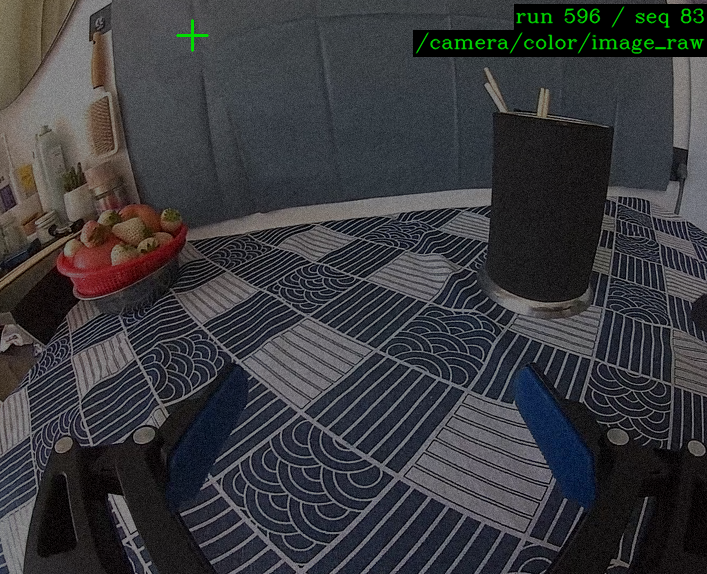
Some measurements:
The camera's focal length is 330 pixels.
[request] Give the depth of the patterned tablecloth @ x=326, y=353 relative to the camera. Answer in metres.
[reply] 0.245 m from the camera.
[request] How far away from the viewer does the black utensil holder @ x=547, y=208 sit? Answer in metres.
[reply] About 0.203 m.
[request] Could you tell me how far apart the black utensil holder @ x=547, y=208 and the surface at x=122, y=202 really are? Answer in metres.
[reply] The distance is about 0.632 m.
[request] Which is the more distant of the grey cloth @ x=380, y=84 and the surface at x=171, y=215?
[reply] The grey cloth @ x=380, y=84 is further away.
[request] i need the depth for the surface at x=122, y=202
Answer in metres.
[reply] 0.479 m.
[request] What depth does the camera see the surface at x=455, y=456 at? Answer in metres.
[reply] About 0.159 m from the camera.
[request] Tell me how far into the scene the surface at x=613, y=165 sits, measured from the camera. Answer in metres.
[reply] The depth is 0.490 m.
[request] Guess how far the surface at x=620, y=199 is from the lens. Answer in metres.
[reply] 0.453 m, roughly.
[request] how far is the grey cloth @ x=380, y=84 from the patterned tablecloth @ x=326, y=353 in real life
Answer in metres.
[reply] About 0.406 m apart.
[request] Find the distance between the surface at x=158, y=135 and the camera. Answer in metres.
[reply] That's 0.454 m.
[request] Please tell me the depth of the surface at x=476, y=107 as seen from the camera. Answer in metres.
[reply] The surface at x=476, y=107 sits about 0.448 m away.
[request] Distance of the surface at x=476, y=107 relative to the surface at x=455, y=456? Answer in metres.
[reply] They're about 0.500 m apart.
